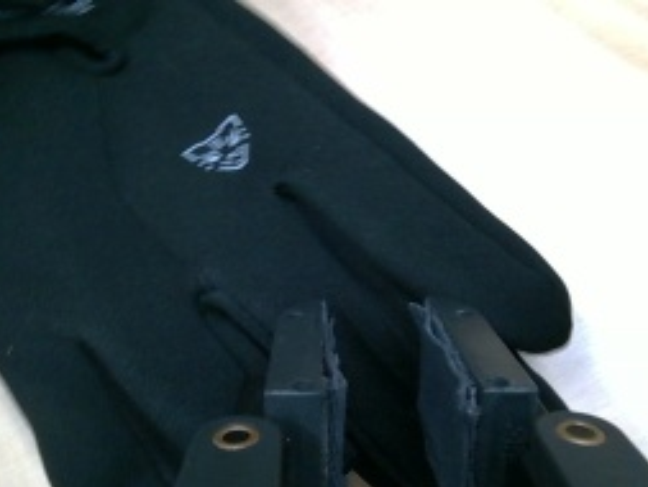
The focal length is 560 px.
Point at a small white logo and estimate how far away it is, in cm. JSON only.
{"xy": [218, 155], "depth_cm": 14.0}
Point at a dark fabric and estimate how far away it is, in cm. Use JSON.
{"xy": [139, 185], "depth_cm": 14.1}
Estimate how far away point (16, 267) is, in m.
0.130
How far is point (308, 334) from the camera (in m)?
0.089
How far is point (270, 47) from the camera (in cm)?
15.3
